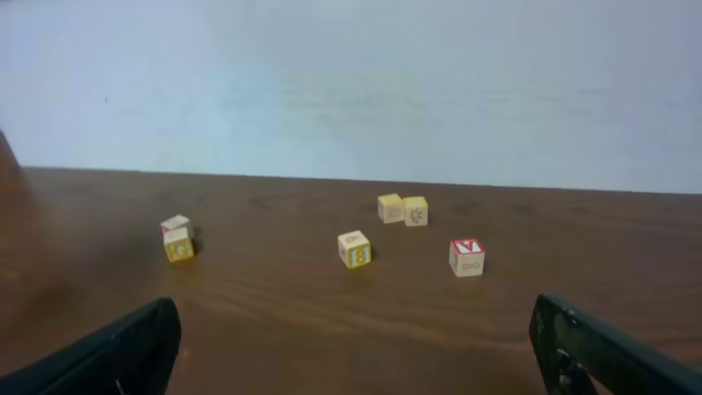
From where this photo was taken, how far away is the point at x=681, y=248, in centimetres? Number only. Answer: 40.5
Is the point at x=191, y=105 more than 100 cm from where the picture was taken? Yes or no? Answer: No
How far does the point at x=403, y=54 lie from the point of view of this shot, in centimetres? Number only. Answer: 53.8
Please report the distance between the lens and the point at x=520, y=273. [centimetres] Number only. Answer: 38.7
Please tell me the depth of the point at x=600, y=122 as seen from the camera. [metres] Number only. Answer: 0.506
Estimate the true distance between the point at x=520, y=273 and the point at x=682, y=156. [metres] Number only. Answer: 0.335
